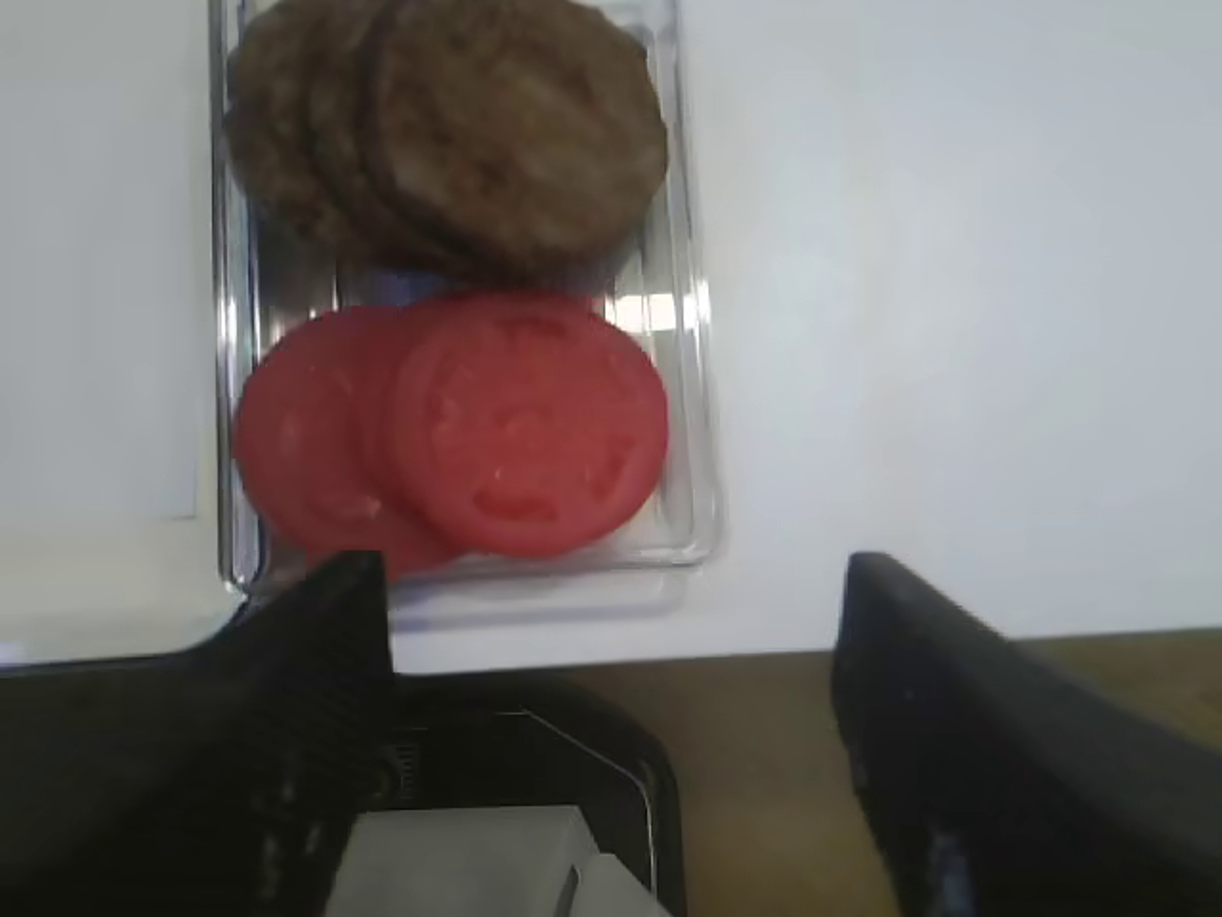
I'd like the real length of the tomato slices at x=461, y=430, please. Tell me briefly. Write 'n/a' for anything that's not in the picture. From one end to the other, the tomato slices at x=461, y=430 is roughly 4.7in.
